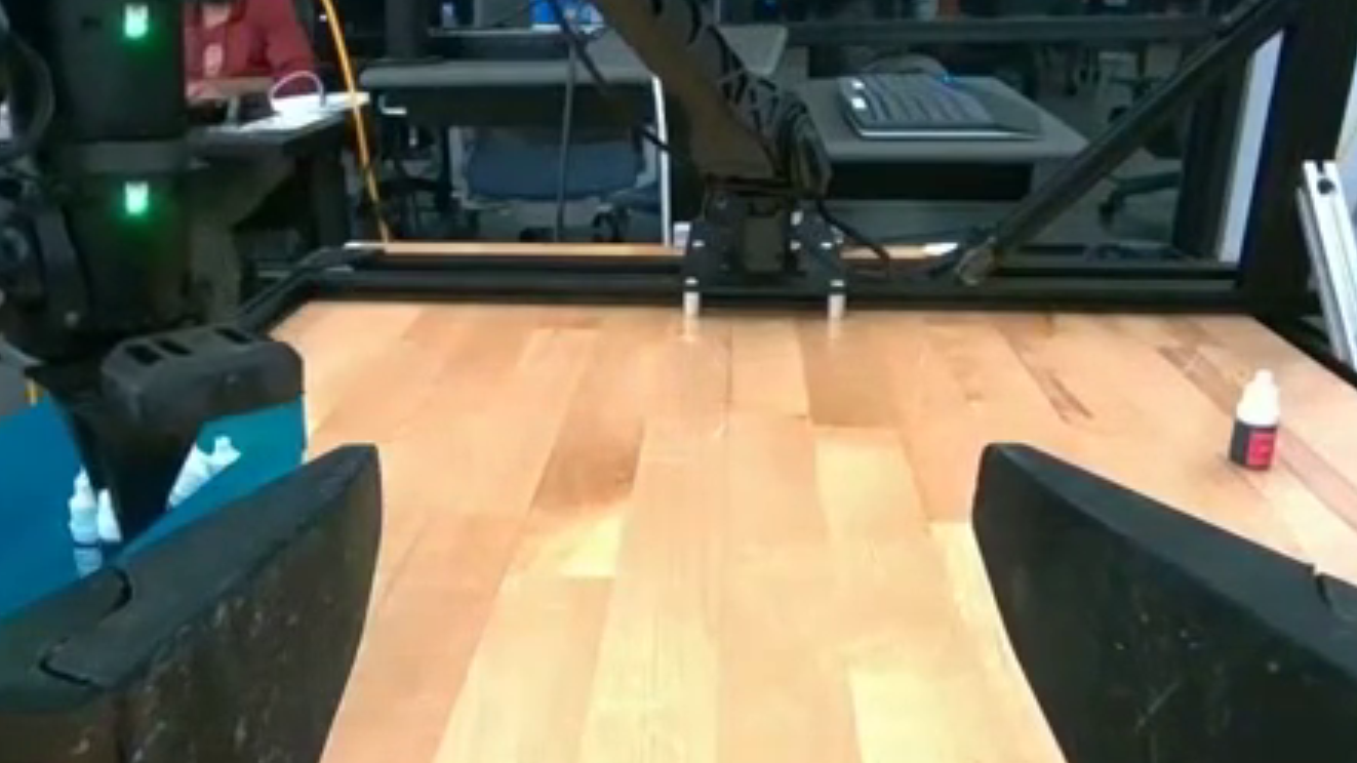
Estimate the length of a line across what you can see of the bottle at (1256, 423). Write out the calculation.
Actual size ≈ 5.2 cm
Opposite edges: (1248, 469), (1267, 369)
Size in the image = √((1267 − 1248)² + (469 − 369)²) = 102 px
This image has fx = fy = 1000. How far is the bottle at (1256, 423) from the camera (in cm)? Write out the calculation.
Distance from the camera = focal length × actual size / size in the image = 1000 × 5.2 / 102 = 51.0 cm
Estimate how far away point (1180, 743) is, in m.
0.07
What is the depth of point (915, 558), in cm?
43.2
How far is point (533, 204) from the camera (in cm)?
262.1
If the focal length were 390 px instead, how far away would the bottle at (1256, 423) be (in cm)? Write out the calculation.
Distance from the camera = focal length × actual size / size in the image = 390 × 5.2 / 102 = 19.9 cm
